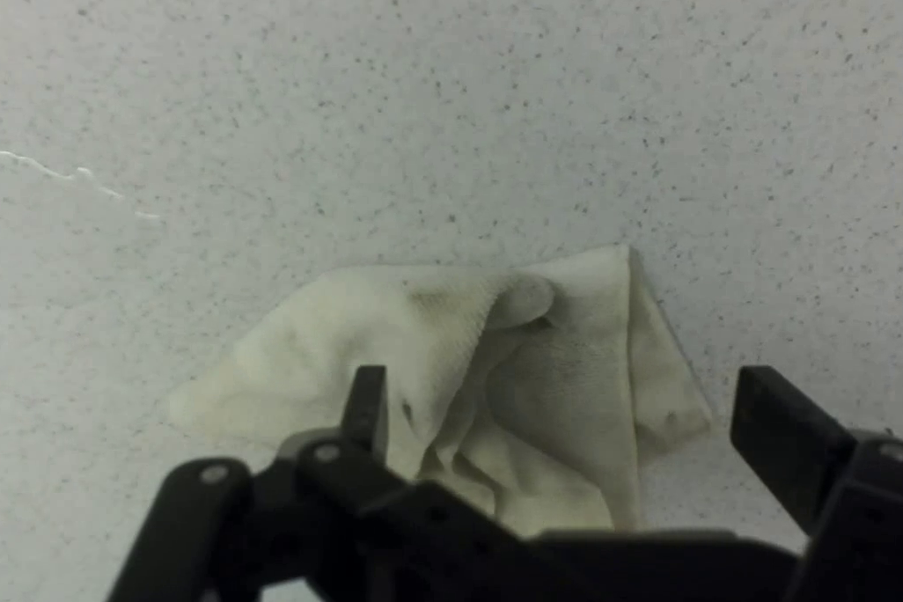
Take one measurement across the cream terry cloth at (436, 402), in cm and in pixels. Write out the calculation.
True span ≈ 21.1 cm
Opposite edges: (181, 424), (695, 381)
Apparent span = √((695 − 181)² + (424 − 381)²) = 516 px
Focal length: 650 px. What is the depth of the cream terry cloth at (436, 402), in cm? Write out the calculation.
Depth = focal length × true span / apparent span = 650 × 21.1 / 516 = 26.6 cm
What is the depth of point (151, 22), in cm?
21.6
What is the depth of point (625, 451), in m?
0.28
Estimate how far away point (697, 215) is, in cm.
24.3
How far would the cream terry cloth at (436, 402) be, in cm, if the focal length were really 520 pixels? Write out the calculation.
Depth = focal length × true span / apparent span = 520 × 21.1 / 516 = 21.3 cm
